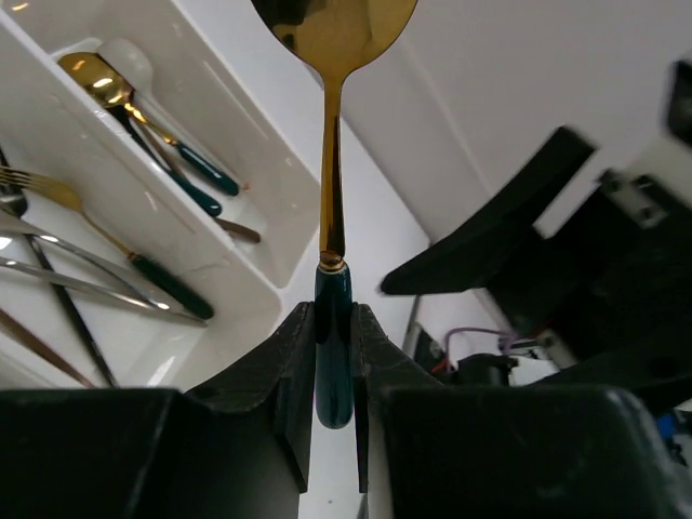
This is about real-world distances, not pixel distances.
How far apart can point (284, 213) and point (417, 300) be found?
31.8 centimetres

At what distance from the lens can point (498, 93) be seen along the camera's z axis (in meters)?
0.59

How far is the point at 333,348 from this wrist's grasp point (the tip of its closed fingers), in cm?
1.7

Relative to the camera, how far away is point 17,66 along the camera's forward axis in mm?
250

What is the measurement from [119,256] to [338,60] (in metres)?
0.30

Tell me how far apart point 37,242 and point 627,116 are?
26.88 inches

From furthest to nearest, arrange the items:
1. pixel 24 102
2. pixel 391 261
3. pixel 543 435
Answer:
pixel 391 261 → pixel 24 102 → pixel 543 435

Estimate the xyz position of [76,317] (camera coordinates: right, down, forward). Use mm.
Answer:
(-193, 37, 296)

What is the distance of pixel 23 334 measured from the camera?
272 mm

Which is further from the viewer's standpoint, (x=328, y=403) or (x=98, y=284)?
(x=98, y=284)

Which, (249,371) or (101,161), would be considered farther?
(101,161)

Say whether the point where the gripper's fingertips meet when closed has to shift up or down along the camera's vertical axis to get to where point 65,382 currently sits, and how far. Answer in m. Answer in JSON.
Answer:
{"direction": "down", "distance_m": 0.043}

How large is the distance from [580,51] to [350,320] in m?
0.57

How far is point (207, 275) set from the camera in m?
0.35

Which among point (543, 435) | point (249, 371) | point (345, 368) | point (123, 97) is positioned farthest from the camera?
point (123, 97)

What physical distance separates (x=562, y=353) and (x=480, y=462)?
0.22 meters

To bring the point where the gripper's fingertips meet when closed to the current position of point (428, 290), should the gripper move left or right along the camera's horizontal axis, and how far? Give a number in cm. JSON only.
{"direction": "right", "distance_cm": 4.8}

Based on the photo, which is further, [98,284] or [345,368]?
[98,284]

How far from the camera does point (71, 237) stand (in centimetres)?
31.3

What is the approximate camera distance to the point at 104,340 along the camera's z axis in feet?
1.02

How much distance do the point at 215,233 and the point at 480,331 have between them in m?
0.68

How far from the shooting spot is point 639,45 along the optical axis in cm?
51.0

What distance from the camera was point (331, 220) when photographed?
0.12 m

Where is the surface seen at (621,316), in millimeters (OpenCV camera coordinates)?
(125, 23, 192)

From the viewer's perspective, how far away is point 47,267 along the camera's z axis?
0.29 meters

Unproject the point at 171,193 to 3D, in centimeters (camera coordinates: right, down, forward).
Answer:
(-12.2, -5.0, 28.8)

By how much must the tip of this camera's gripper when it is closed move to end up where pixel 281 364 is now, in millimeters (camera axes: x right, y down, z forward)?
(-8, 5, -60)
